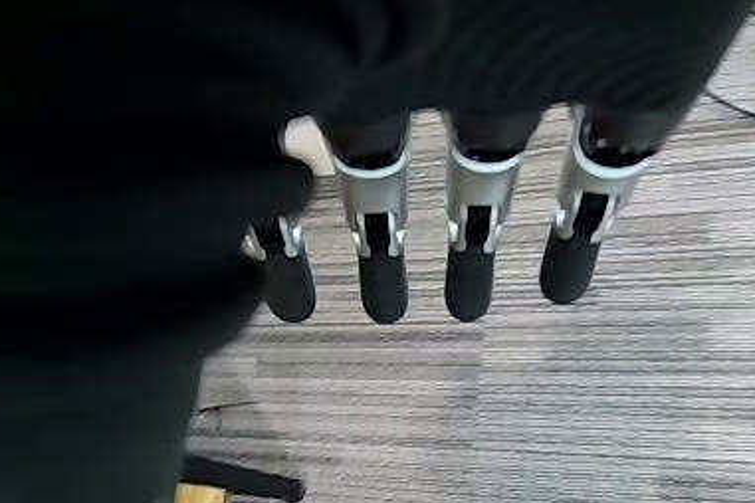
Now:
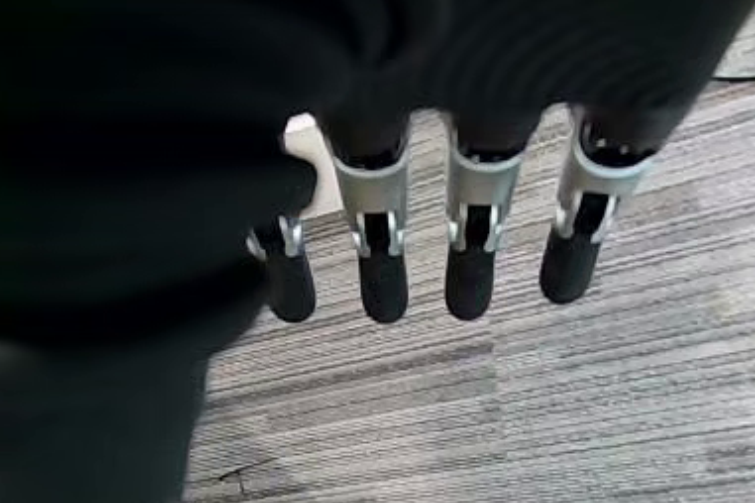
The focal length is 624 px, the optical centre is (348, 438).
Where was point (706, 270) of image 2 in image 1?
[701, 302]
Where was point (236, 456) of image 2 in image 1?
[219, 393]
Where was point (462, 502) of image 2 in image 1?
[423, 479]
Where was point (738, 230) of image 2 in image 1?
[740, 269]
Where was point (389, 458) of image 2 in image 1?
[363, 424]
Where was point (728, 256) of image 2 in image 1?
[725, 293]
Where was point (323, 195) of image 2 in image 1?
hidden
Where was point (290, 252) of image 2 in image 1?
on the gripper
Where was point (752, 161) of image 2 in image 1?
out of view
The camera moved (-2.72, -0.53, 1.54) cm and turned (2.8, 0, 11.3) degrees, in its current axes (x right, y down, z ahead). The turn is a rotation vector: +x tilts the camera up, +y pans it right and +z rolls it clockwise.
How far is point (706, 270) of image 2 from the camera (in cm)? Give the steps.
Same point in image 1: (701, 302)
Lens distortion: small
With the camera's turn undone = (701, 302) rotated by (-2.8, 0, -11.3) degrees = (667, 268)
Shift in x = 667 - 706 = -39 px
Pixels from centre = 667 - 348 = 319 px
Depth = (focal length · move right - pixels from centre · move ahead) / shift = (624 · (-2.72) - 319 · 1.54) / (-39) = (-1697.28 - 491.26) / (-39) = -2188.54 / (-39) = 56.1 cm
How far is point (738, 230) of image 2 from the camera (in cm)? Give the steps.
Same point in image 1: (740, 269)
Lens distortion: small
With the camera's turn undone = (740, 269) rotated by (-2.8, 0, -11.3) degrees = (697, 229)
Shift in x = 697 - 738 = -41 px
Pixels from centre = 697 - 348 = 349 px
Depth = (focal length · move right - pixels from centre · move ahead) / shift = (624 · (-2.72) - 349 · 1.54) / (-41) = (-1697.28 - 537.46) / (-41) = -2234.74 / (-41) = 54.5 cm
